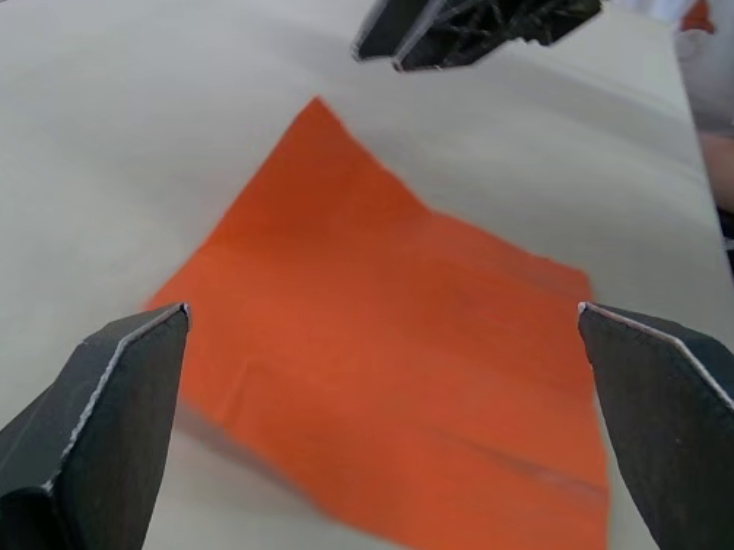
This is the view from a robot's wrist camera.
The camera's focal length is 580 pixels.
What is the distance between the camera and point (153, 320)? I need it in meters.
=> 0.085m
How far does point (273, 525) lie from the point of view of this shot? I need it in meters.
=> 0.148m
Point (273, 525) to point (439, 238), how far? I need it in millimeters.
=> 136mm
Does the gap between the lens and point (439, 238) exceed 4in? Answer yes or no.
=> yes
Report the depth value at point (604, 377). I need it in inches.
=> 3.8in
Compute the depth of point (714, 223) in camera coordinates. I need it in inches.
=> 12.9in
